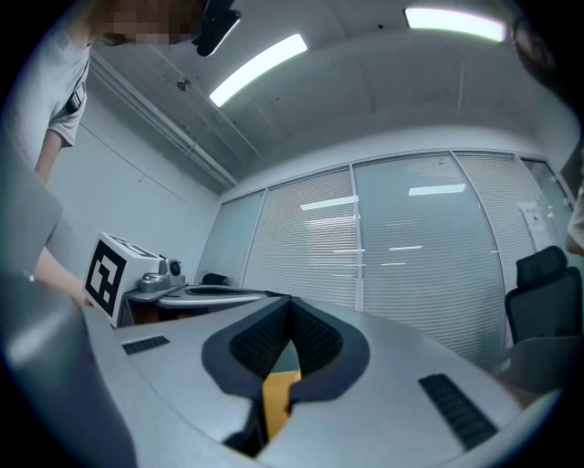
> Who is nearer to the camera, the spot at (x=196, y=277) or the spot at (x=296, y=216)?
The spot at (x=296, y=216)
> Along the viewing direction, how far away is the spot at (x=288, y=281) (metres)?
1.07 m
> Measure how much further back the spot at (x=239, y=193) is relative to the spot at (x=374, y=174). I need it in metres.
1.00 m
